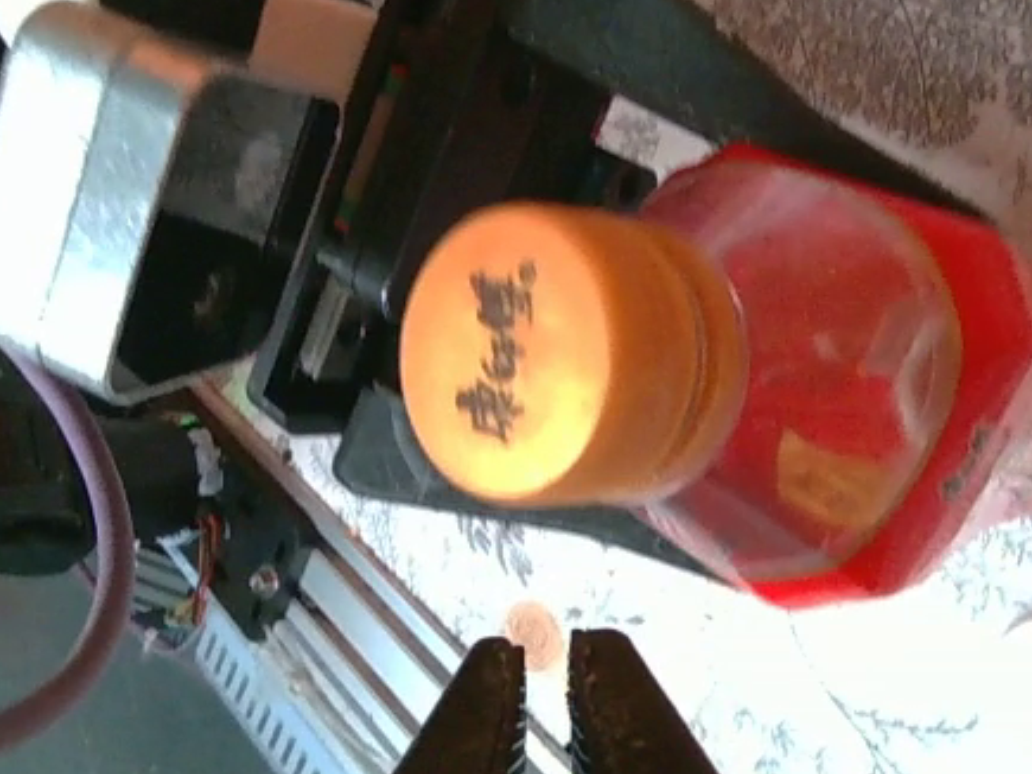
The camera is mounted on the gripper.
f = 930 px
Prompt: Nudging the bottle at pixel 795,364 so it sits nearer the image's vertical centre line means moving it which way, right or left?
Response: Left

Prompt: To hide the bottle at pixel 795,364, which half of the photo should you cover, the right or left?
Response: Right

